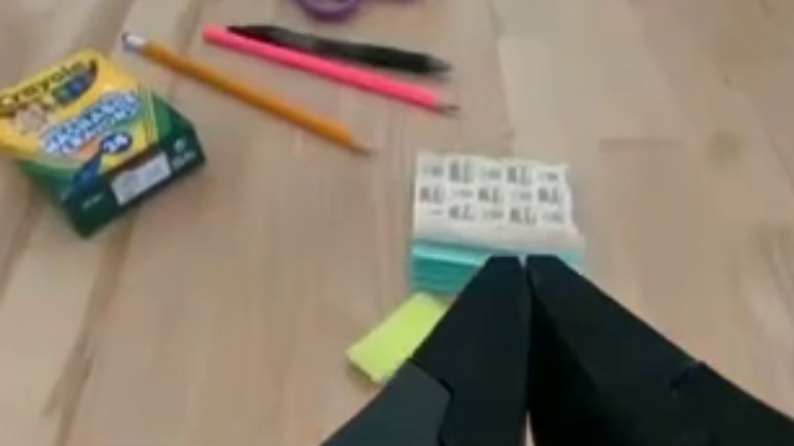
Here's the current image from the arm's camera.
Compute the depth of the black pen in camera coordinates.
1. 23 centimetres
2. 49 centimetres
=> 2. 49 centimetres
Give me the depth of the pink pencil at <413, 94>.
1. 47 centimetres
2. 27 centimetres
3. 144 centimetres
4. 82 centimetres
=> 1. 47 centimetres
